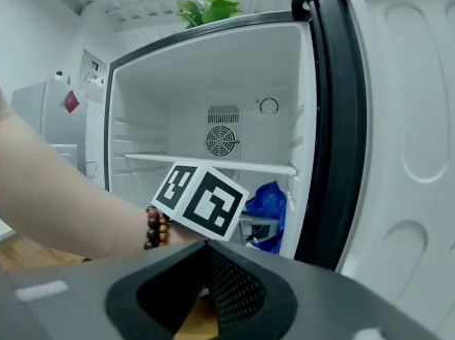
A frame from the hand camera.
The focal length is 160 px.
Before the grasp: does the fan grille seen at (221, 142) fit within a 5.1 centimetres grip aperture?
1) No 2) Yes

1

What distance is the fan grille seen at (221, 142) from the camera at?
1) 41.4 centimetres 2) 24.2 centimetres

1

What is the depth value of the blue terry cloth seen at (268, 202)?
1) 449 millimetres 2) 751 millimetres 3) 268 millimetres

3

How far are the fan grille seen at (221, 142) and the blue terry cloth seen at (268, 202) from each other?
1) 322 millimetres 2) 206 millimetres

2

